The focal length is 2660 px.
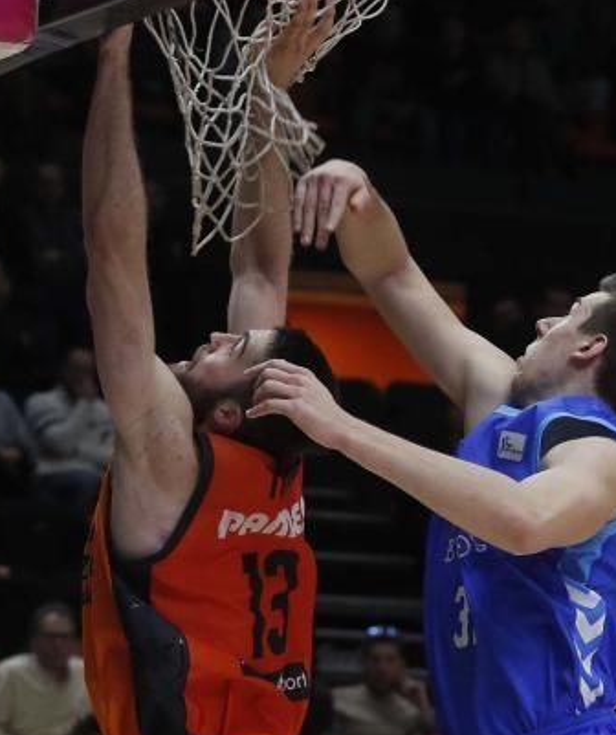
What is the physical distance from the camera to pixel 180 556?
561 cm

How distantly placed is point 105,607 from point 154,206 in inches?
344

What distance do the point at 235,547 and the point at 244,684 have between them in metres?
0.29

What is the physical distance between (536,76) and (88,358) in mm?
5244

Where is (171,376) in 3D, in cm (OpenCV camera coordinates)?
(-29, 2, 564)

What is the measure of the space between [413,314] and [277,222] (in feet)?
1.32

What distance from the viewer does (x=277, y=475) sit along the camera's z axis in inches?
227

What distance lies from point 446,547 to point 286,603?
382 mm

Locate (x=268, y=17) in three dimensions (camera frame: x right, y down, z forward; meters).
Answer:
(-0.09, -0.81, 6.18)

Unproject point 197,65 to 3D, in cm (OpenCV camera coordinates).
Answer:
(-26, -70, 613)

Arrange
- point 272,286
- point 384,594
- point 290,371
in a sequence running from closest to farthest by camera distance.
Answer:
point 290,371, point 272,286, point 384,594

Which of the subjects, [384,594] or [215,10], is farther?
[384,594]

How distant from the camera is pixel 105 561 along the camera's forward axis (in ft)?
18.5

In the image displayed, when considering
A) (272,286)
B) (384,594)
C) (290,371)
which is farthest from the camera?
(384,594)

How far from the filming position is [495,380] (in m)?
6.25

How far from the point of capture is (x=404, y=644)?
1376 centimetres

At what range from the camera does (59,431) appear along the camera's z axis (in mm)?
13209

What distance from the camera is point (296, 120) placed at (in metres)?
6.40

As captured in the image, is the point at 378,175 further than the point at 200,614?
Yes

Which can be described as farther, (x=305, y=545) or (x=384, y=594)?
(x=384, y=594)

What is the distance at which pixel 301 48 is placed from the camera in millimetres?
6333

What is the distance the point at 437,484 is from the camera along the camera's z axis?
5248 millimetres

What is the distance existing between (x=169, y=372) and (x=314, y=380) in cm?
47
